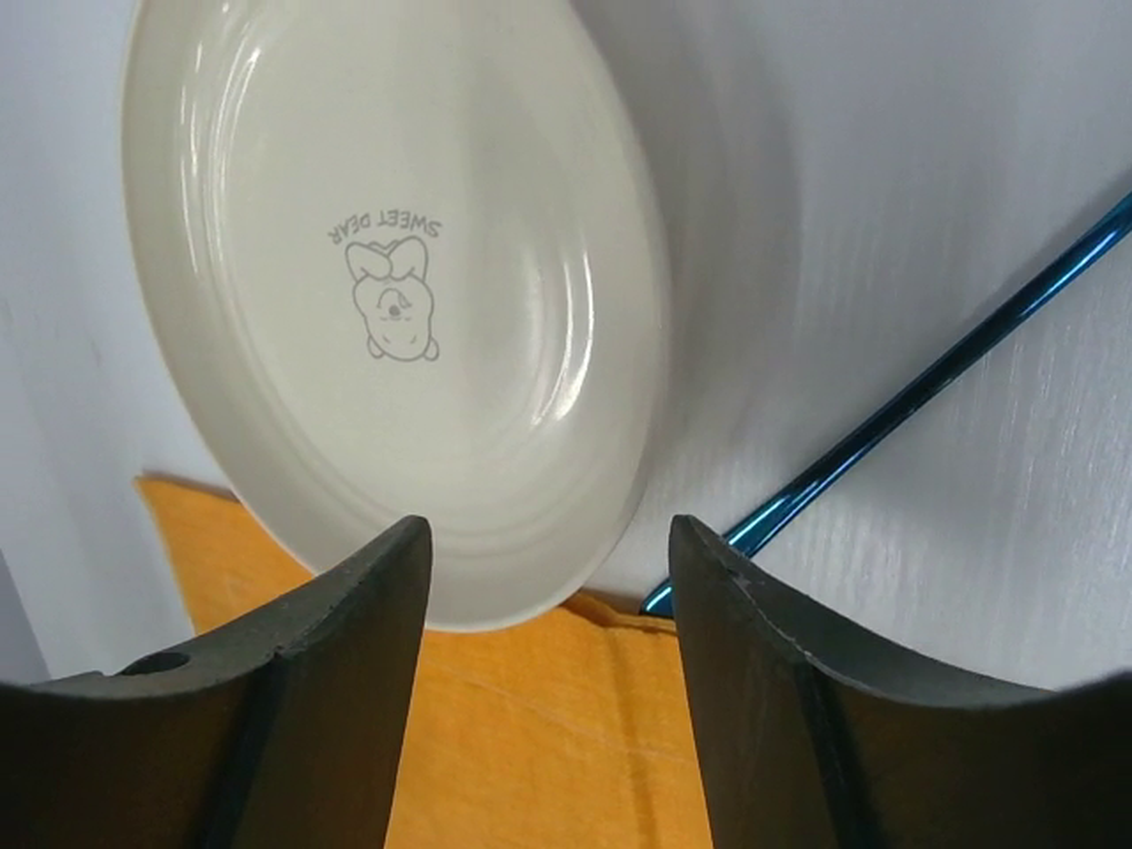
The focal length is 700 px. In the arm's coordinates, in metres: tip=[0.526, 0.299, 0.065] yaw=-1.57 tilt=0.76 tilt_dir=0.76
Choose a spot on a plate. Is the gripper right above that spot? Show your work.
Plate: at (395, 230)
Going straight down, the gripper lands at: (613, 479)
Offset right in the image ~ -0.074 m
Offset up in the image ~ 0.056 m
Image right, in the arm's axes = (cos(yaw), sin(yaw)) = (cos(-1.57), sin(-1.57)) = (0.001, -1.000)
Image up, in the arm's axes = (-sin(yaw), cos(yaw)) = (1.000, 0.001)
Move = offset right * image right + offset up * image up = -0.074 * (0.001, -1.000) + 0.056 * (1.000, 0.001) = (0.056, 0.074) m
New position = tip + move = (0.526, 0.299) + (0.056, 0.074) = (0.582, 0.373) m
Length of the move = sqrt(0.056**2 + 0.074**2) = 0.093 m
Lined up (within 0.02 m)? 0.093 >= 0.02, so no
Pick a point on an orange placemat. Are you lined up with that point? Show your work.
Orange placemat: at (549, 734)
Going straight down, the gripper lands at: (613, 479)
Offset right in the image ~ -0.028 m
Offset up in the image ~ -0.107 m
Image right, in the arm's axes = (cos(yaw), sin(yaw)) = (cos(-1.57), sin(-1.57)) = (0.001, -1.000)
Image up, in the arm's axes = (-sin(yaw), cos(yaw)) = (1.000, 0.001)
Move = offset right * image right + offset up * image up = -0.028 * (0.001, -1.000) + (-0.107) * (1.000, 0.001) = (-0.107, 0.028) m
New position = tip + move = (0.526, 0.299) + (-0.107, 0.028) = (0.419, 0.327) m
Length of the move = sqrt((-0.107)**2 + 0.028**2) = 0.111 m
Lined up (within 0.02 m)? 0.111 >= 0.02, so no
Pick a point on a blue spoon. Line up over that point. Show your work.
Blue spoon: at (791, 499)
Going straight down, the gripper lands at: (613, 479)
Offset right in the image ~ 0.042 m
Offset up in the image ~ 0.002 m
Image right, in the arm's axes = (cos(yaw), sin(yaw)) = (cos(-1.57), sin(-1.57)) = (0.001, -1.000)
Image up, in the arm's axes = (-sin(yaw), cos(yaw)) = (1.000, 0.001)
Move = offset right * image right + offset up * image up = 0.042 * (0.001, -1.000) + 0.002 * (1.000, 0.001) = (0.002, -0.042) m
New position = tip + move = (0.526, 0.299) + (0.002, -0.042) = (0.528, 0.257) m
Length of the move = sqrt(0.002**2 + (-0.042)**2) = 0.042 m
Lined up before moving (within 0.02 m)? 0.042 >= 0.02, so no
